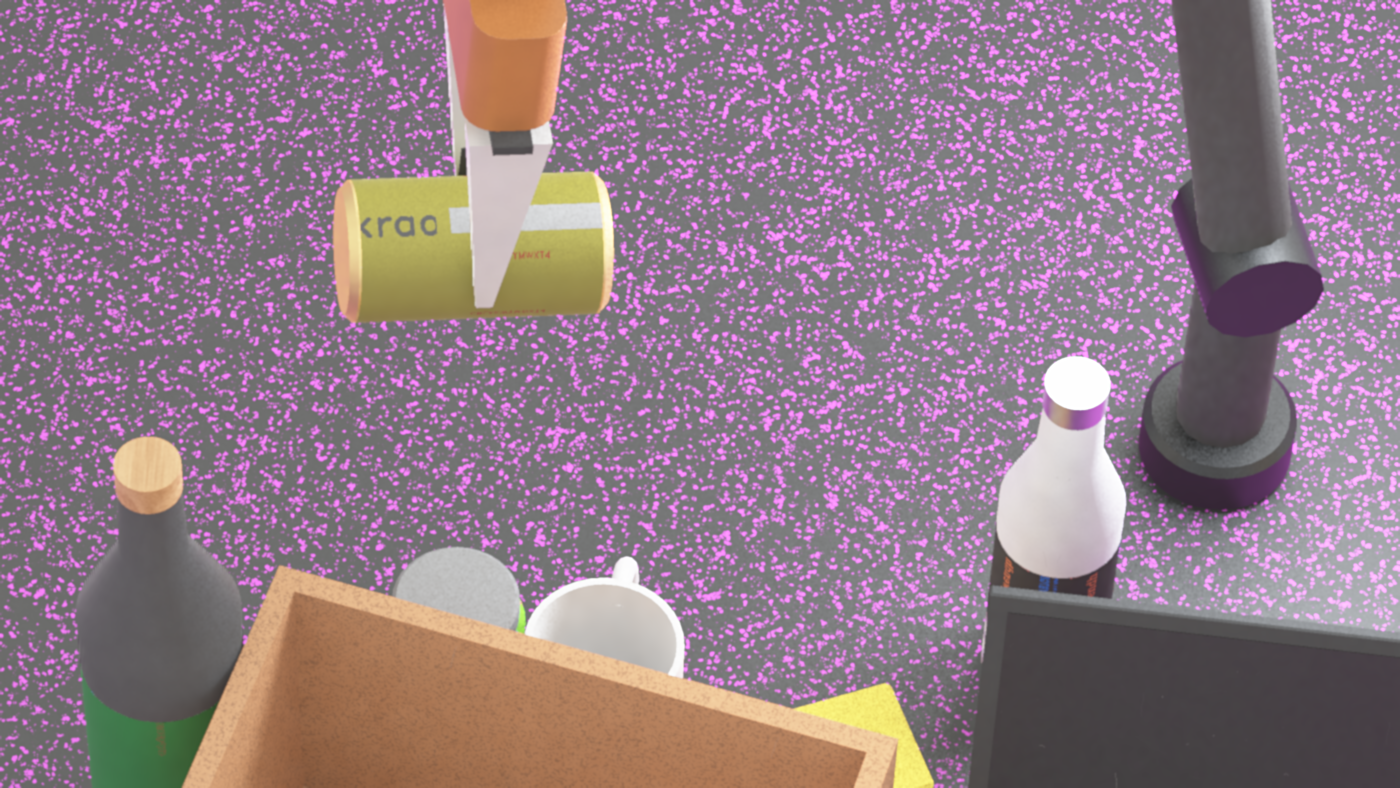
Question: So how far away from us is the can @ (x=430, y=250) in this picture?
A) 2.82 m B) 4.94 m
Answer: A)

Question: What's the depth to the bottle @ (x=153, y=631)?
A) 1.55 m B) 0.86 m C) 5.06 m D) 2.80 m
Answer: D)

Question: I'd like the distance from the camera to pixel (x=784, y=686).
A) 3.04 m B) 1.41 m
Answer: A)

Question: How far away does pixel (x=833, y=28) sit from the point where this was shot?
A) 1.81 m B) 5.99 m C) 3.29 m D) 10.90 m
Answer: C)

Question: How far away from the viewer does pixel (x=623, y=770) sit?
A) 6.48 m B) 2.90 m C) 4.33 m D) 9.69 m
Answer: B)

